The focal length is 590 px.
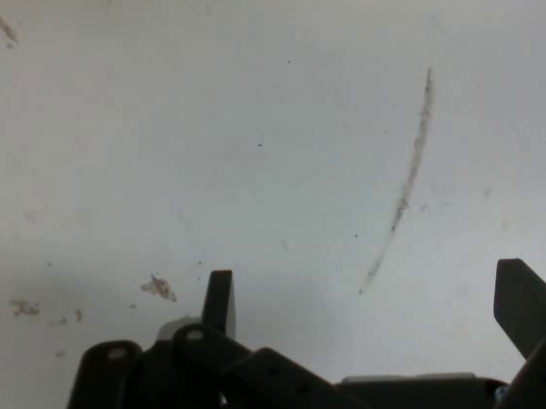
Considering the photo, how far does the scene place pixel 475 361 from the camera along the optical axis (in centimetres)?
33.2

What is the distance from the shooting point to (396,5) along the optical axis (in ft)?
1.098

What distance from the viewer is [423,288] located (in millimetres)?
332

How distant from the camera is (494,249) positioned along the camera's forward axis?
0.337 metres

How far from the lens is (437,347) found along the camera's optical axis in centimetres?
33.1

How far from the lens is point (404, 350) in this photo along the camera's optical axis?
329 mm

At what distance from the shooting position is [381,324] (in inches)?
12.92

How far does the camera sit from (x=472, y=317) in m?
0.334

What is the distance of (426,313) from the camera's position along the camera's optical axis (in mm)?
331

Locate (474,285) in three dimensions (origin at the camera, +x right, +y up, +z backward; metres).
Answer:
(0.113, -0.046, -0.335)

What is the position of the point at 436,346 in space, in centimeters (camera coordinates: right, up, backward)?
(9.0, -7.9, -33.1)
